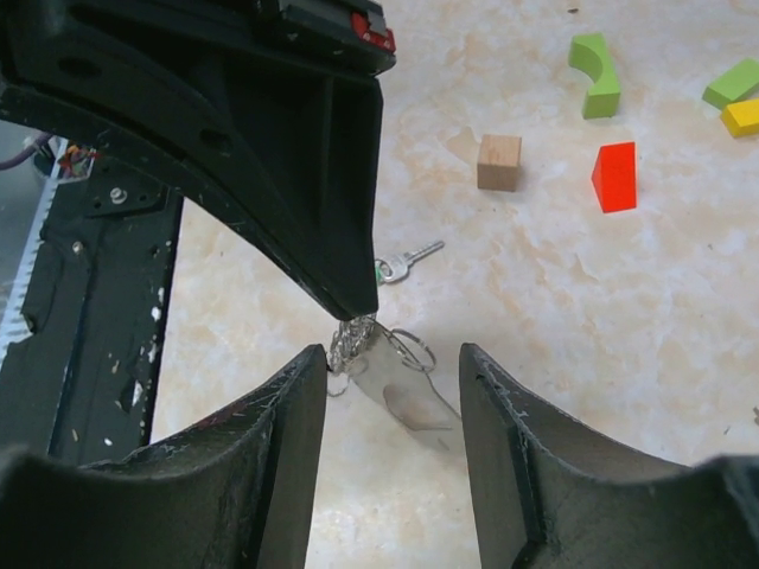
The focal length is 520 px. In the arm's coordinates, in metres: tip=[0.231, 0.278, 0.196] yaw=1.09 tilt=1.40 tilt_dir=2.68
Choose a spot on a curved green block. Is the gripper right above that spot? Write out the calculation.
Curved green block: at (590, 59)
Going straight down, the gripper lands at: (425, 477)
Offset right in the picture ≈ 0.149 m
Offset up in the picture ≈ 0.334 m
Picture right, in the arm's axes = (cos(yaw), sin(yaw)) = (cos(1.09), sin(1.09)) = (0.462, 0.887)
Picture up, in the arm's axes = (-sin(yaw), cos(yaw)) = (-0.887, 0.462)
Move = offset right * picture right + offset up * picture up = 0.149 * (0.462, 0.887) + 0.334 * (-0.887, 0.462) = (-0.227, 0.286) m
New position = tip + move = (0.231, 0.278) + (-0.227, 0.286) = (0.004, 0.564) m
Length of the move = sqrt((-0.227)^2 + 0.286^2) = 0.365 m
Lined up (within 0.02 m)? 0.365 >= 0.02, so no
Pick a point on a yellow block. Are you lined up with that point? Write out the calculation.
Yellow block: at (757, 115)
Going straight down, the gripper lands at: (425, 477)
Offset right in the picture ≈ 0.264 m
Offset up in the picture ≈ 0.259 m
Picture right, in the arm's axes = (cos(yaw), sin(yaw)) = (cos(1.09), sin(1.09)) = (0.462, 0.887)
Picture up, in the arm's axes = (-sin(yaw), cos(yaw)) = (-0.887, 0.462)
Move = offset right * picture right + offset up * picture up = 0.264 * (0.462, 0.887) + 0.259 * (-0.887, 0.462) = (-0.108, 0.354) m
New position = tip + move = (0.231, 0.278) + (-0.108, 0.354) = (0.123, 0.632) m
Length of the move = sqrt((-0.108)^2 + 0.354^2) = 0.370 m
Lined up (within 0.02 m)? 0.370 >= 0.02, so no
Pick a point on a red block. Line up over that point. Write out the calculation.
Red block: at (614, 177)
Going straight down, the gripper lands at: (425, 477)
Offset right in the picture ≈ 0.143 m
Offset up in the picture ≈ 0.201 m
Picture right, in the arm's axes = (cos(yaw), sin(yaw)) = (cos(1.09), sin(1.09)) = (0.462, 0.887)
Picture up, in the arm's axes = (-sin(yaw), cos(yaw)) = (-0.887, 0.462)
Move = offset right * picture right + offset up * picture up = 0.143 * (0.462, 0.887) + 0.201 * (-0.887, 0.462) = (-0.112, 0.220) m
New position = tip + move = (0.231, 0.278) + (-0.112, 0.220) = (0.119, 0.498) m
Length of the move = sqrt((-0.112)^2 + 0.220^2) = 0.247 m
Lined up before moving (within 0.02 m)? 0.247 >= 0.02, so no
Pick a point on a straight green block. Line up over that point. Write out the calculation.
Straight green block: at (744, 80)
Going straight down, the gripper lands at: (425, 477)
Offset right in the picture ≈ 0.266 m
Offset up in the picture ≈ 0.297 m
Picture right, in the arm's axes = (cos(yaw), sin(yaw)) = (cos(1.09), sin(1.09)) = (0.462, 0.887)
Picture up, in the arm's axes = (-sin(yaw), cos(yaw)) = (-0.887, 0.462)
Move = offset right * picture right + offset up * picture up = 0.266 * (0.462, 0.887) + 0.297 * (-0.887, 0.462) = (-0.141, 0.373) m
New position = tip + move = (0.231, 0.278) + (-0.141, 0.373) = (0.090, 0.651) m
Length of the move = sqrt((-0.141)^2 + 0.373^2) = 0.399 m
Lined up before moving (within 0.02 m)? 0.399 >= 0.02, so no
